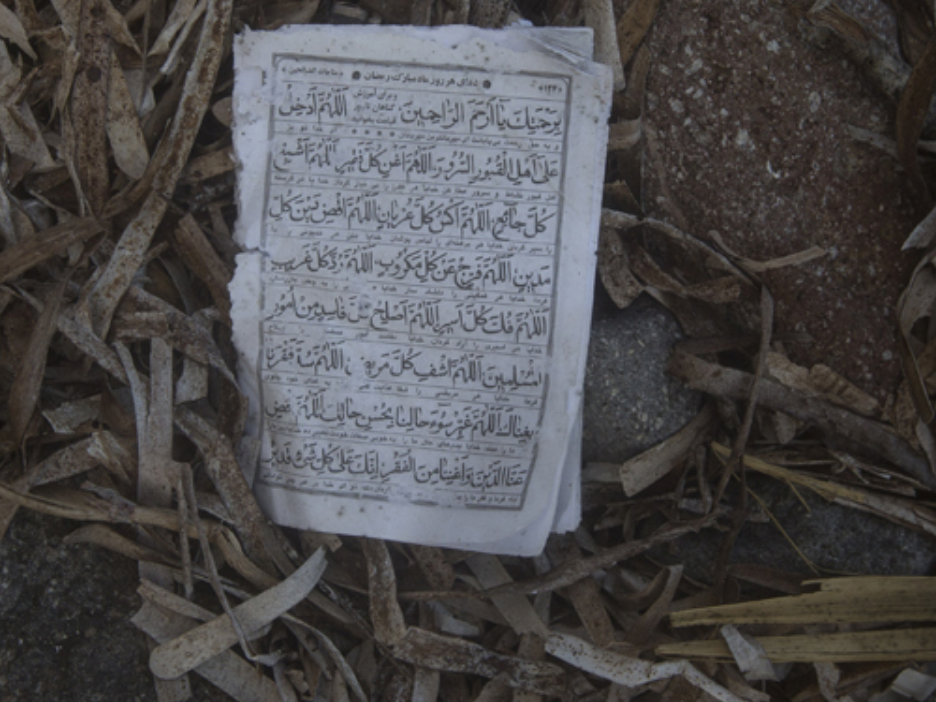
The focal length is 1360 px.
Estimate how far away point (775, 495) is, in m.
0.325
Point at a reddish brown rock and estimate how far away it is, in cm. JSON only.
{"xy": [775, 122], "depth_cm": 32.2}
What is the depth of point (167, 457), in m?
0.315
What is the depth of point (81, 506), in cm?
31.2
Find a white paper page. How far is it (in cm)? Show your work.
Pixel: (418, 277)
Endpoints: (418, 29), (418, 541)
Apparent size = 541 - 29 = 512 px
True size ≈ 12.1 cm
Distance = focal length * true size / apparent size = 1360 * 12.1 / 512 = 32.1 cm
